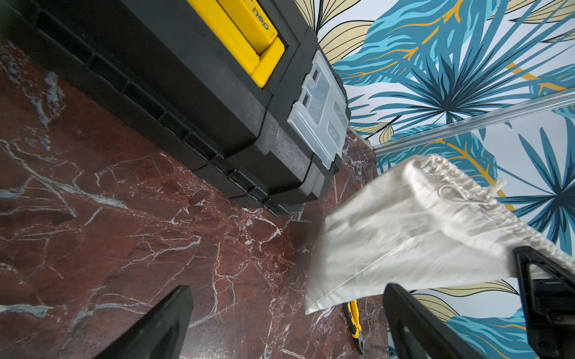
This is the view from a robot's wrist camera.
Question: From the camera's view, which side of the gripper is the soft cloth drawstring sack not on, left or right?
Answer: left

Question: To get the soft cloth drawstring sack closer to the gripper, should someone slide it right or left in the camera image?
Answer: left

